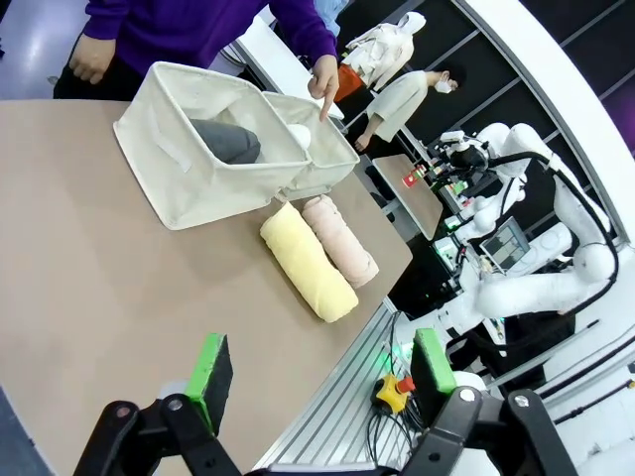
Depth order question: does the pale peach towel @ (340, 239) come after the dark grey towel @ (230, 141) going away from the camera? yes
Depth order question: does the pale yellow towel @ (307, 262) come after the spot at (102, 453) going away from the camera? yes
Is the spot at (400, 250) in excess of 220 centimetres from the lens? no
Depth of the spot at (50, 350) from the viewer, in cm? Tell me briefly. The spot at (50, 350) sits 27.0 centimetres from the camera.
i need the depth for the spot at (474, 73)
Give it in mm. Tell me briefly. The range from the camera to the spot at (474, 73) is 3607 millimetres.
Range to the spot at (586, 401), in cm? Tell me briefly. The spot at (586, 401) appears at a camera distance of 189.6 centimetres.
